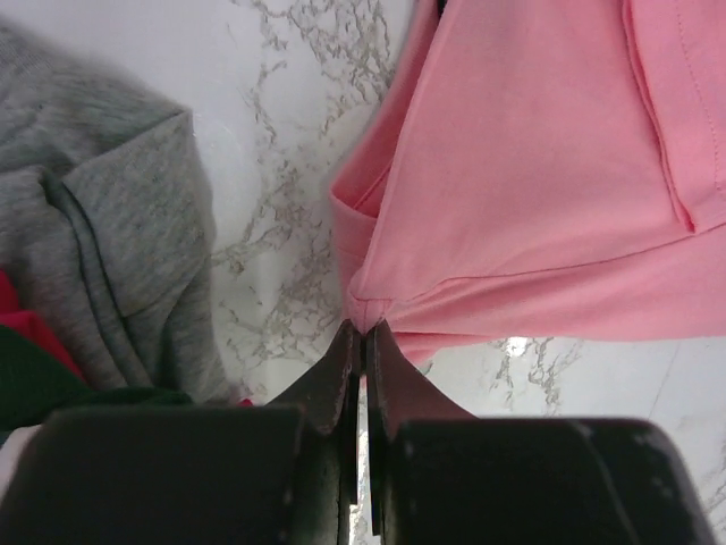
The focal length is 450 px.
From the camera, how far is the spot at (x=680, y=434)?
approximately 23.2 centimeters
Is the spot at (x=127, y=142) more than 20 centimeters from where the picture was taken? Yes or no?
no
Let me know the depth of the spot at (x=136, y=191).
approximately 12.5 centimeters
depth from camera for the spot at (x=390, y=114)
approximately 14.4 centimeters
